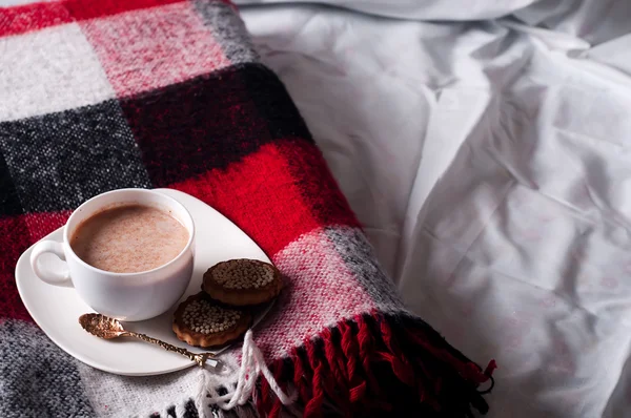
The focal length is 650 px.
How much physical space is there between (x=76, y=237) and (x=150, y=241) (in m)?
0.06

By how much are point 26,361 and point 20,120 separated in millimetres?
348

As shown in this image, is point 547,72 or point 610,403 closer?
point 610,403

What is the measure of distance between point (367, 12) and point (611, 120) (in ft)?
1.54

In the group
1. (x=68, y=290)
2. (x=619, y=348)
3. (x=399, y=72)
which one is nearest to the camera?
(x=68, y=290)

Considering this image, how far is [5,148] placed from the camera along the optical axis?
2.45ft

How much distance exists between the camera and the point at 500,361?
2.35 feet

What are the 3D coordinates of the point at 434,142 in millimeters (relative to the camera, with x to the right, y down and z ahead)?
(181, -101, 979)

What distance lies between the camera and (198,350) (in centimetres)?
56

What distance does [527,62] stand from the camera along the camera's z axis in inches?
45.3

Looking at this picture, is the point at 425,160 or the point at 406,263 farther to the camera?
the point at 425,160

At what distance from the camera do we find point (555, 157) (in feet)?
3.16

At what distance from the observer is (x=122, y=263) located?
56 cm

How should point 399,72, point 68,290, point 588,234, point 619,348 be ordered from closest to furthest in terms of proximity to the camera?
point 68,290
point 619,348
point 588,234
point 399,72

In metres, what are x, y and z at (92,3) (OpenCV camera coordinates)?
(-0.34, -0.31, 0.98)

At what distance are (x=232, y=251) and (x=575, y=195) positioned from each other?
521 mm

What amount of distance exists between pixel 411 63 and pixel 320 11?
22 cm

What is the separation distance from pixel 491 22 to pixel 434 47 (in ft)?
0.43

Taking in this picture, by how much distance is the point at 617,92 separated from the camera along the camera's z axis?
1060 mm

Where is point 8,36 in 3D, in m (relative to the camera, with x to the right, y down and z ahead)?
(-0.43, -0.24, 0.90)

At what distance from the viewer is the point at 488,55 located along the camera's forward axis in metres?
1.14

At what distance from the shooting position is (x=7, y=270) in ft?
2.09

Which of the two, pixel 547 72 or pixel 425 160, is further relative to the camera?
pixel 547 72
